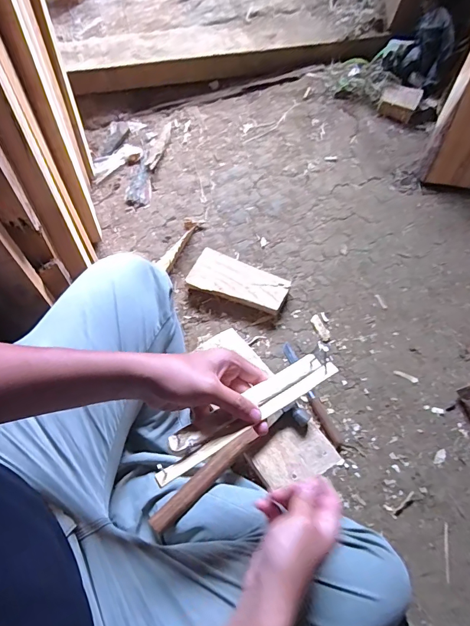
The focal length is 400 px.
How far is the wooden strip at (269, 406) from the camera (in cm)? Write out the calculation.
Endpoints: (155, 476), (331, 363)
True size ≈ 21.2 cm
Size in pixels = √((331 − 155)² + (476 − 363)²) = 209 px
Distance from the camera = focal length × true size ÷ size in pixels = 400 × 21.2 ÷ 209 = 40.6 cm
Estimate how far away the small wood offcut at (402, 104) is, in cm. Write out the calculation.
Endpoints: (381, 94), (418, 109)
True size ≈ 10.3 cm
Size in pixels = √((418 − 381)² + (109 − 94)²) = 40 px
Distance from the camera = focal length × true size ÷ size in pixels = 400 × 10.3 ÷ 40 = 103.0 cm
